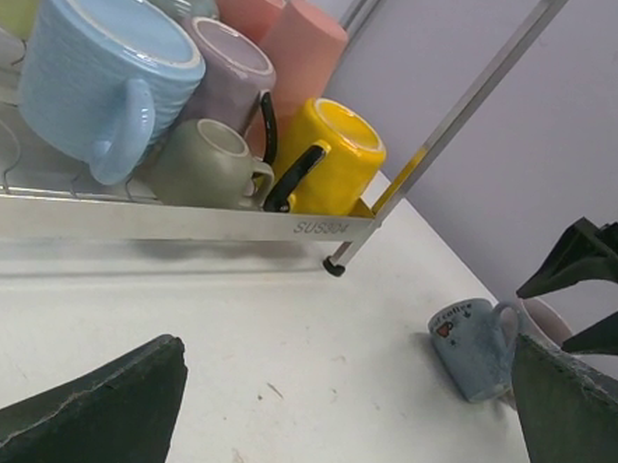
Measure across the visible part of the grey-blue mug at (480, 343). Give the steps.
True size ≈ 9.7 cm
Endpoints: (468, 299), (495, 398)
Size in the image = √((495 − 468)² + (398 − 299)²) = 103 px
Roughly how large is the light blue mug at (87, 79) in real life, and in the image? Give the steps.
True size ≈ 11.7 cm
Endpoints: (42, 138), (147, 1)
Size in the image = √((147 − 42)² + (138 − 1)²) = 173 px
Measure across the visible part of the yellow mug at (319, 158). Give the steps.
True size ≈ 7.8 cm
Endpoints: (284, 137), (366, 188)
Size in the image = √((366 − 284)² + (188 − 137)²) = 97 px
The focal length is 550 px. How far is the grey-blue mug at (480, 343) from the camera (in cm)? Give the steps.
Distance from the camera = focal length × true size ÷ size in the image = 550 × 9.7 ÷ 103 = 51.8 cm
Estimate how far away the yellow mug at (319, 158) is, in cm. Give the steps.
Distance from the camera = focal length × true size ÷ size in the image = 550 × 7.8 ÷ 97 = 44.2 cm
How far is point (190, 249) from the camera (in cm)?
43.5
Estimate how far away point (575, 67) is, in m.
0.728
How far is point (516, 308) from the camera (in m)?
0.542
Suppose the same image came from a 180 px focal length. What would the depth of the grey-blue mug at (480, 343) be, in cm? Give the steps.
Distance from the camera = focal length × true size ÷ size in the image = 180 × 9.7 ÷ 103 = 17.0 cm
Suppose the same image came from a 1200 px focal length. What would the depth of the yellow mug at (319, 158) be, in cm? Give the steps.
Distance from the camera = focal length × true size ÷ size in the image = 1200 × 7.8 ÷ 97 = 96.5 cm
